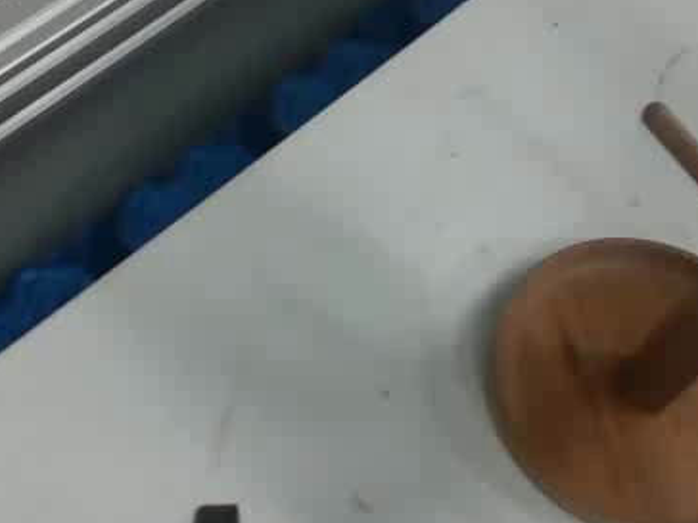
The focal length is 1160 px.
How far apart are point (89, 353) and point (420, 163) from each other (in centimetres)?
19.2

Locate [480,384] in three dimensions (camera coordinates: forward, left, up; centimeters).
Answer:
(52.3, -5.9, -5.6)

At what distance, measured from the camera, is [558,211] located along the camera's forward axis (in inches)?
22.91

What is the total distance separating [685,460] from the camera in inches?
20.07

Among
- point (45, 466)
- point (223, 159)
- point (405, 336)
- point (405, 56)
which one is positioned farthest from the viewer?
point (223, 159)

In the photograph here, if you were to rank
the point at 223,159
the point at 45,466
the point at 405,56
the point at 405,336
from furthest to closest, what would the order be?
the point at 223,159 > the point at 405,56 > the point at 405,336 > the point at 45,466

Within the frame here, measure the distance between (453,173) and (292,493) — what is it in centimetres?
19.0

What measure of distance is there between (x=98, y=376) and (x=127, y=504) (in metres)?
0.06

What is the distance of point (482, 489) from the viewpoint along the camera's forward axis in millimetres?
497

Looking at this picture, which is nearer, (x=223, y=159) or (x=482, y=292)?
(x=482, y=292)

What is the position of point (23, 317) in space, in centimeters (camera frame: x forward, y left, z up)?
(62.7, 17.7, -3.0)

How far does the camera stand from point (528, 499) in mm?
498

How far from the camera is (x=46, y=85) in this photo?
1.874 ft

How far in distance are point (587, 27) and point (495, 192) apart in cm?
12.8

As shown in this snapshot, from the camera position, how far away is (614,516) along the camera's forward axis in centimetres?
49.1

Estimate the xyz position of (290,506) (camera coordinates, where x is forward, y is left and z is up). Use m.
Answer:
(0.477, 0.024, -0.102)

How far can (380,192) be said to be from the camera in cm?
56.7

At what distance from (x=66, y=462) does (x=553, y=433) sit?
20.9 cm

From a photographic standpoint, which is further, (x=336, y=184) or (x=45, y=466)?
(x=336, y=184)

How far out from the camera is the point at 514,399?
51.1cm

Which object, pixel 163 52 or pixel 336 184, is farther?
pixel 163 52

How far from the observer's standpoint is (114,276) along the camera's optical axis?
0.52 meters
